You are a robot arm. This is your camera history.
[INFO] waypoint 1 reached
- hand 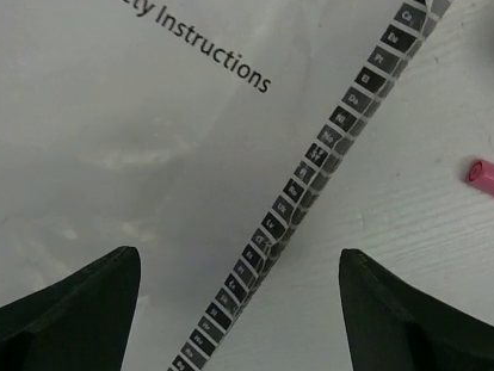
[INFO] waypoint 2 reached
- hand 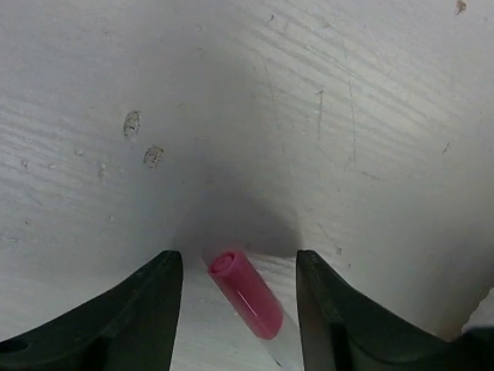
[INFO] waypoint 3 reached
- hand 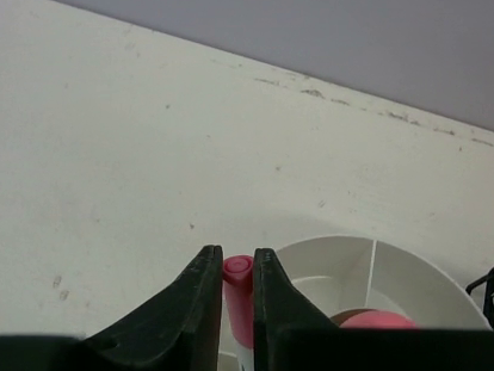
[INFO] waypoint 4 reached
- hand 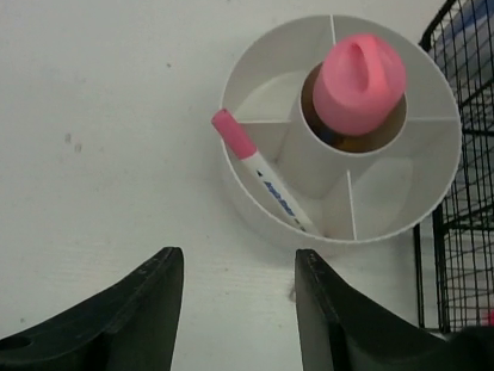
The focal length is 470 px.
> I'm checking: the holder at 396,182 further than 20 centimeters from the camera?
yes
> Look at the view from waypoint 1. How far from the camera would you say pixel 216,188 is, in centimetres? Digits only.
20.0
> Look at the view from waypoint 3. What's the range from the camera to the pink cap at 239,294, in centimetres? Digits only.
14.9
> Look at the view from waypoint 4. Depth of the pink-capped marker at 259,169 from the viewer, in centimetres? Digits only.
27.6
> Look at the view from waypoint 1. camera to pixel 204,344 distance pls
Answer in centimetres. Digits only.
21.2
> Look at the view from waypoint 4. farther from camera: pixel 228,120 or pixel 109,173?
pixel 109,173
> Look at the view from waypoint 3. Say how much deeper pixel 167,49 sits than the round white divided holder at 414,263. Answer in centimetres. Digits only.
18.1
